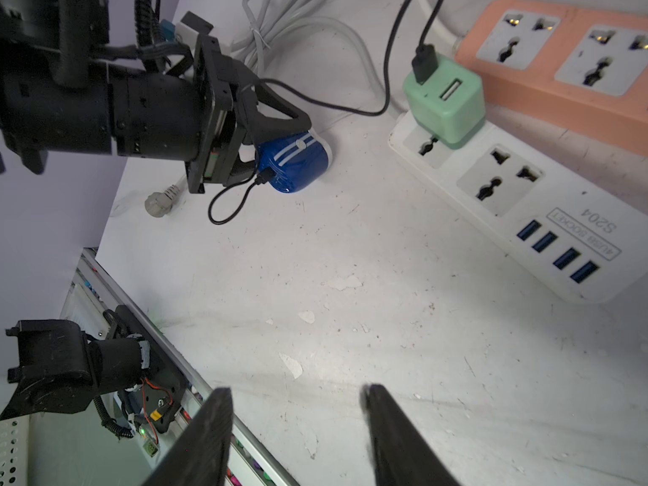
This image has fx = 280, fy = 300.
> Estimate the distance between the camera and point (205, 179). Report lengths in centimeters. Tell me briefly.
About 23.7cm.
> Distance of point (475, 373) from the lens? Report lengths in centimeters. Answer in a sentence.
It's about 20.9cm away.
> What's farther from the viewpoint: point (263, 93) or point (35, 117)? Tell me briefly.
Point (263, 93).
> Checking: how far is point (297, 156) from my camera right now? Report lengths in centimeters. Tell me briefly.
Around 24.3cm.
